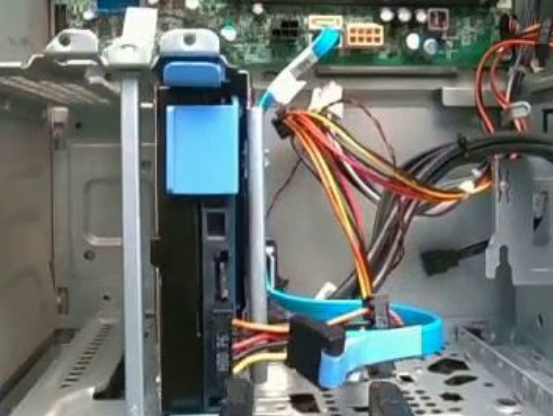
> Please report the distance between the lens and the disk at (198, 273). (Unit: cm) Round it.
19 cm
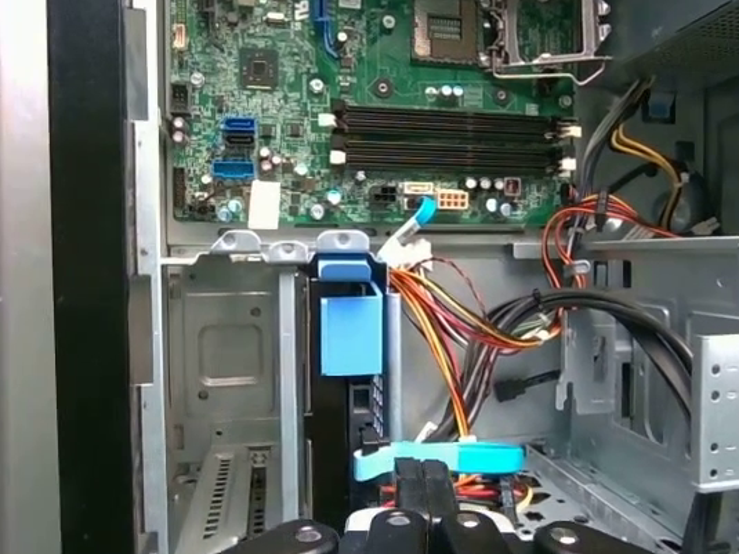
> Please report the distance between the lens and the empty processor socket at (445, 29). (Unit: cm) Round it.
33 cm
